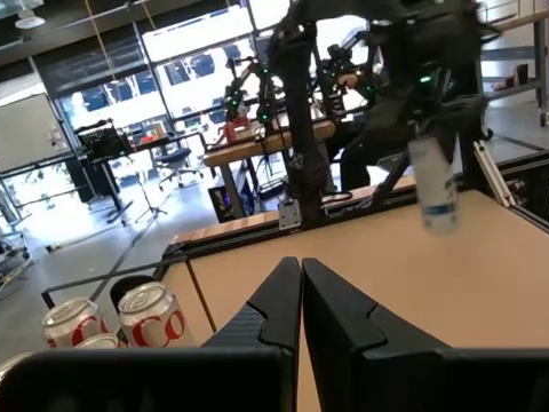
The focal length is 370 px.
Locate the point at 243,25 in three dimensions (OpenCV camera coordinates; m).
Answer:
(-0.365, -2.067, 4.238)

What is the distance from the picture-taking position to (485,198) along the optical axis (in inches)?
32.01

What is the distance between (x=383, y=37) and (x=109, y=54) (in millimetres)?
4481

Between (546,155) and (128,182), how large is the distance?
4.444 m

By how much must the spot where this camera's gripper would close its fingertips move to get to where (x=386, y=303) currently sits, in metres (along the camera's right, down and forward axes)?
(0.164, 0.130, 0.461)

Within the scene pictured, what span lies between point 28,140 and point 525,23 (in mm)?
5145

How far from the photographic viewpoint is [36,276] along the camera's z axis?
3572 millimetres

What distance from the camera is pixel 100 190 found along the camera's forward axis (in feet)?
14.481

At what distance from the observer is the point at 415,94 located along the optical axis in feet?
1.719

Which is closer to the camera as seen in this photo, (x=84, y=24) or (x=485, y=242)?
(x=485, y=242)

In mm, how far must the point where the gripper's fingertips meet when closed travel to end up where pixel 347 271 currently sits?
599

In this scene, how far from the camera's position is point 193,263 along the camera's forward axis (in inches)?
35.20

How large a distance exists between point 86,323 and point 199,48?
171.44 inches

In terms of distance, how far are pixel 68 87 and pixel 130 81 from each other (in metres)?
0.728

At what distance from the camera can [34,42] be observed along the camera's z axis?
4.079 m

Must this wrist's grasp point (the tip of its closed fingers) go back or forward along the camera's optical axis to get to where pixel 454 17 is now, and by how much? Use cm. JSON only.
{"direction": "forward", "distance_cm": 36.2}

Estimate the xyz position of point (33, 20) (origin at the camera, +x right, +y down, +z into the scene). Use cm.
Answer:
(-257.7, -198.8, 385.8)

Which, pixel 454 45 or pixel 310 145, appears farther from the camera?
pixel 310 145

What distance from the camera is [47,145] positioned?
404.1 cm

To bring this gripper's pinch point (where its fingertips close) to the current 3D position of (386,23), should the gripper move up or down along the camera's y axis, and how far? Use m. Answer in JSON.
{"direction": "up", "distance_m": 0.269}

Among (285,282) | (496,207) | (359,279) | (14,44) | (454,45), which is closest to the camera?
(285,282)

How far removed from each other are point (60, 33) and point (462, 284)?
490.4cm

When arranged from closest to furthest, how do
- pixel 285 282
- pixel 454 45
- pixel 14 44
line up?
pixel 285 282, pixel 454 45, pixel 14 44

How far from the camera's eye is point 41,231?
4.374 metres

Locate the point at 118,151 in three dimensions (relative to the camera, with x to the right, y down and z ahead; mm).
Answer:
(-1781, -619, 4158)

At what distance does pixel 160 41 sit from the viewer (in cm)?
419.5

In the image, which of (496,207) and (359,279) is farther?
(496,207)
